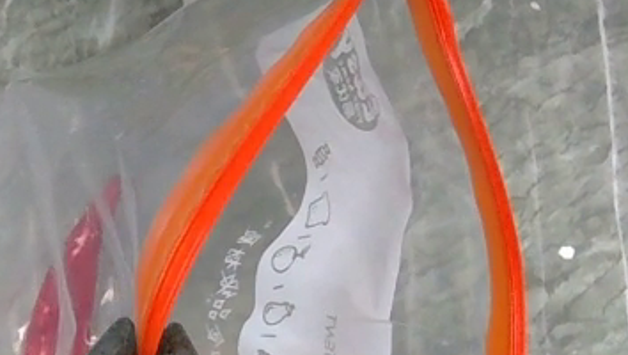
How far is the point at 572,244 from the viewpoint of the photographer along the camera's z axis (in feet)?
1.310

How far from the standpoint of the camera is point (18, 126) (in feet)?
1.233

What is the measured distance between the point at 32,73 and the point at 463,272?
238mm

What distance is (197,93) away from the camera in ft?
1.311

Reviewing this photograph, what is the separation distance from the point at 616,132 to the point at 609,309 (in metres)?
0.091

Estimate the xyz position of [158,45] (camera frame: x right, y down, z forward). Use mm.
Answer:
(-82, -69, 400)

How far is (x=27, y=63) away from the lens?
38.5 cm

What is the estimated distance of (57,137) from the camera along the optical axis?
14.92 inches

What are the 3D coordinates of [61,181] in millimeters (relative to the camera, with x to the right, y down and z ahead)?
(-127, 2, 373)

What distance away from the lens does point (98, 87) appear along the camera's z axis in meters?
0.389

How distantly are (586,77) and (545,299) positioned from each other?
119 mm

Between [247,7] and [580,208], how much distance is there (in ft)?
0.643

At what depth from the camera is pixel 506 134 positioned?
0.411m

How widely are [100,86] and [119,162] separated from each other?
42 mm

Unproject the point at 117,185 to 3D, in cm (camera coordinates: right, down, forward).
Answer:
(-9.9, 0.4, 37.9)

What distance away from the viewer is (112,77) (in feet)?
1.284

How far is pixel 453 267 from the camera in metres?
0.386
